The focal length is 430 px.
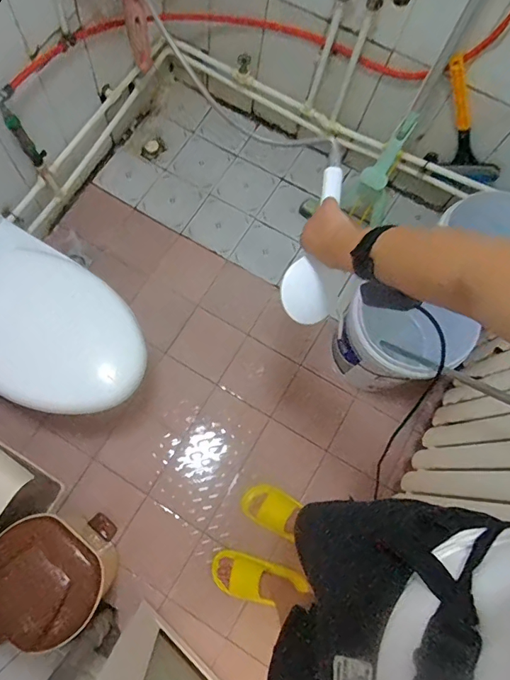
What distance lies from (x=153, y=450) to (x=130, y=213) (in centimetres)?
83.8

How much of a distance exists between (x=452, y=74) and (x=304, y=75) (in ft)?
1.404

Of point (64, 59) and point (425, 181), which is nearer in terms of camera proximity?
point (64, 59)

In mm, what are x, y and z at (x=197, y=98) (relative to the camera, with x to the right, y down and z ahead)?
(-227, -883, 1637)

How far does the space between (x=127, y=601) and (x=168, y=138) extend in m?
1.554

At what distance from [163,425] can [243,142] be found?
1.072 metres

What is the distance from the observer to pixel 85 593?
89.9 centimetres

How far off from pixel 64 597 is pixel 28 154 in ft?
3.794

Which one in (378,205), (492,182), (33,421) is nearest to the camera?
(33,421)

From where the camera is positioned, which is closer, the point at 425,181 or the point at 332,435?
the point at 332,435

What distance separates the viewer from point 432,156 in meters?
1.456

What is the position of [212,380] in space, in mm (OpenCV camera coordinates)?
(-150, 139, 1405)

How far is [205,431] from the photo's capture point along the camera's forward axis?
4.472 ft

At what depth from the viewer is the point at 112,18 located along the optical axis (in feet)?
3.901

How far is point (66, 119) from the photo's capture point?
1287 mm

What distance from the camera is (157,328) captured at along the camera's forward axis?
1.432m

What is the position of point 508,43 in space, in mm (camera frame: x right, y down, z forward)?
(583, -694, 1142)

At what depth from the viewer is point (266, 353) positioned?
4.743 feet

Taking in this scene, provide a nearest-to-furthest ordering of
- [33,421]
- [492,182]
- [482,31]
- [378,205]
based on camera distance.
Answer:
[482,31] → [33,421] → [492,182] → [378,205]

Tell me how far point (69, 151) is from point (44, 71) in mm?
232

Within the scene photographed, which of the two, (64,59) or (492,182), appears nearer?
(64,59)

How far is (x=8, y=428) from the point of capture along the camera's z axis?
125.6 centimetres

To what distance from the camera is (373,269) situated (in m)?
0.518
